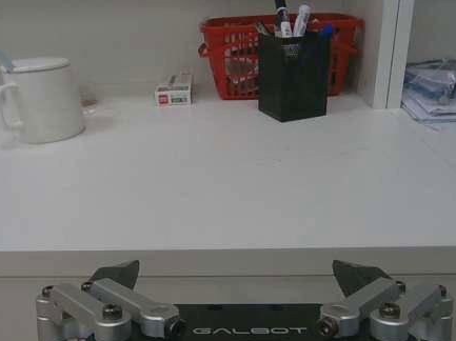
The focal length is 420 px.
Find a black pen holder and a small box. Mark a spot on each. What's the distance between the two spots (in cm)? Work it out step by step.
Black pen holder: pixel (292, 62), depth ≈ 52.8 cm
Small box: pixel (175, 93), depth ≈ 65.0 cm
Gap across the image ≈ 16.2 cm
Depth gap = 65.0 - 52.8 = 12.2 cm
Total distance = √(gap across the image² + depth gap²) = √(16.2² + 12.2²) = 20.3 cm
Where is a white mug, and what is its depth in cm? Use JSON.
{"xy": [46, 96], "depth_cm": 50.4}
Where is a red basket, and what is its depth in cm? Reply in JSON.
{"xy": [231, 36], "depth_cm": 60.6}
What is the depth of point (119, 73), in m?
0.820
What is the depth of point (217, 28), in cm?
60.4
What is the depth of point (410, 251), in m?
0.290
